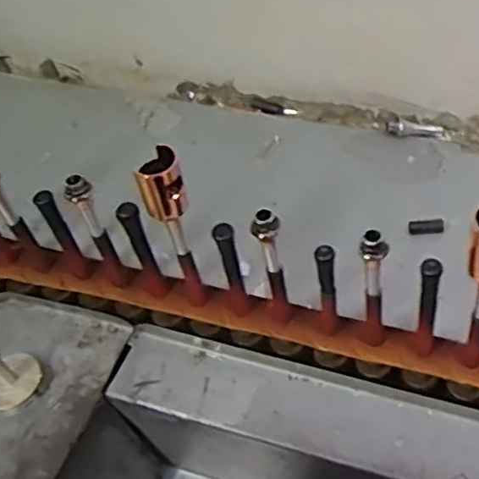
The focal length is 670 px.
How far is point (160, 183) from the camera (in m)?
0.637
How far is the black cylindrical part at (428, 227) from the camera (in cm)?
87.2
